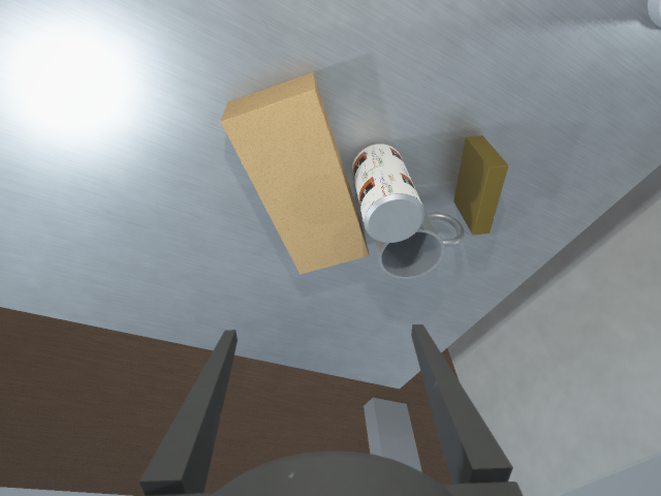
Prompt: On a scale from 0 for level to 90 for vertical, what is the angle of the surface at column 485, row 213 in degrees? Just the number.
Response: 0

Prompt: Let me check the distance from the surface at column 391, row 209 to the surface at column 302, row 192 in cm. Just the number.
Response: 11.6

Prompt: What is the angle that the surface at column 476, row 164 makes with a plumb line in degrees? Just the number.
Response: 0

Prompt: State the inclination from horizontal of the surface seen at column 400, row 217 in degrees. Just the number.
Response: 0

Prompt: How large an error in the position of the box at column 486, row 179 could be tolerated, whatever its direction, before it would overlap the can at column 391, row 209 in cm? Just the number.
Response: 8.0

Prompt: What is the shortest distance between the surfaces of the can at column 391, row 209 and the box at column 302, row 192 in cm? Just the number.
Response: 0.9

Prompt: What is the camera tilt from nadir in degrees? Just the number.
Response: 41

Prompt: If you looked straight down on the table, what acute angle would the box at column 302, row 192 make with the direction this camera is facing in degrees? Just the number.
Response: 12

